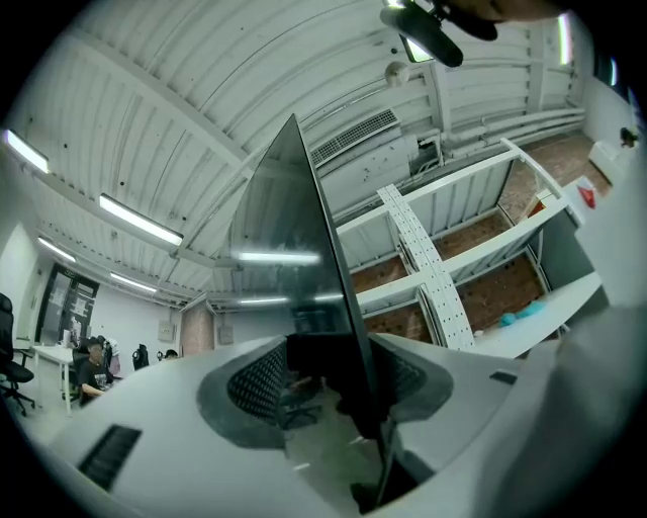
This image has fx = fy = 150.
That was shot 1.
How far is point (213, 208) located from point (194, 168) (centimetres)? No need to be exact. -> approximately 60 cm
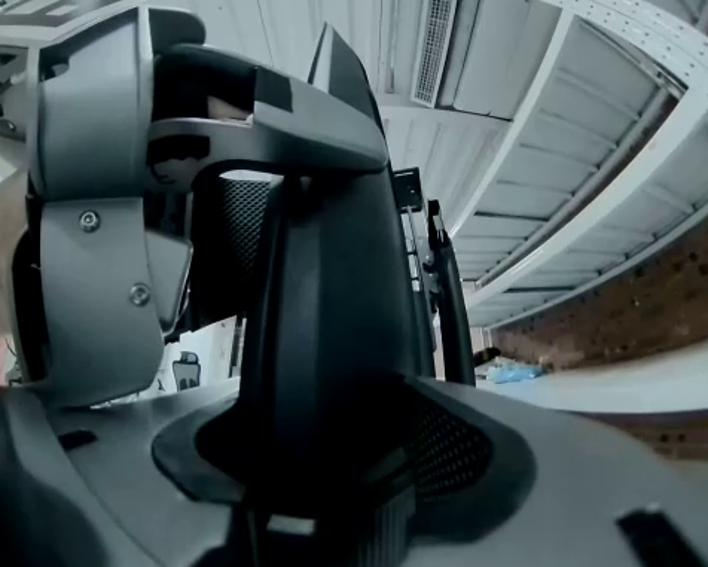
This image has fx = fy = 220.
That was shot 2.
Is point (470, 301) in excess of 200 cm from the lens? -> nope
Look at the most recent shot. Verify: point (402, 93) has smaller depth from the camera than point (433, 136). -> yep
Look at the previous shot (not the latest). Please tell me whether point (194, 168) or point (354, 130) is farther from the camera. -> point (194, 168)
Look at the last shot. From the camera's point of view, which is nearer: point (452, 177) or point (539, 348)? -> point (539, 348)
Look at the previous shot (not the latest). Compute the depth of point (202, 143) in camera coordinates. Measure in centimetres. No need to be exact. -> approximately 102 cm
